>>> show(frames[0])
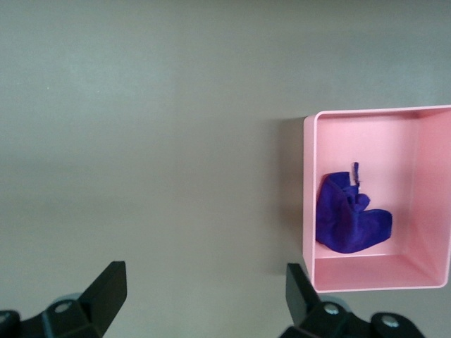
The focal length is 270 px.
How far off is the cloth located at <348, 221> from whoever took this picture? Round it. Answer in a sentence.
The z-distance from the camera to the cloth located at <348, 221> is 52 centimetres.

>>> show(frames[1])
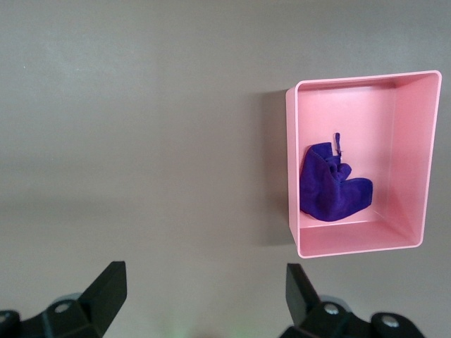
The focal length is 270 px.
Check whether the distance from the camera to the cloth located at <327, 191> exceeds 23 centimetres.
Yes

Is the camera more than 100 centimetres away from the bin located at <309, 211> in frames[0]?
No

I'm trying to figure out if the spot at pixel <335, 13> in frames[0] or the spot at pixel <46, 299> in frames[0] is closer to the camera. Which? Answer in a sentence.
In the comparison between the spot at pixel <335, 13> in frames[0] and the spot at pixel <46, 299> in frames[0], the closer to the camera is the spot at pixel <335, 13> in frames[0].

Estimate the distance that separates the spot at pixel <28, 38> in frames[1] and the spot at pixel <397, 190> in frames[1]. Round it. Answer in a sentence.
The estimated distance from the spot at pixel <397, 190> in frames[1] to the spot at pixel <28, 38> in frames[1] is 78 centimetres.

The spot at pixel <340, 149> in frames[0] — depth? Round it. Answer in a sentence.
The camera is separated from the spot at pixel <340, 149> in frames[0] by 54 centimetres.

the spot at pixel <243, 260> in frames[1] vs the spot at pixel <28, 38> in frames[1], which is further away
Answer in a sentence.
In terms of distance to the camera, between the spot at pixel <243, 260> in frames[1] and the spot at pixel <28, 38> in frames[1] the larger belongs to the spot at pixel <243, 260> in frames[1].

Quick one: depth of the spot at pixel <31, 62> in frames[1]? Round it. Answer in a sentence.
The z-distance from the camera to the spot at pixel <31, 62> in frames[1] is 50 centimetres.

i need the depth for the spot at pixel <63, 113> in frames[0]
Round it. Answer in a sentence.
Looking through the camera, the spot at pixel <63, 113> in frames[0] is about 53 centimetres away.

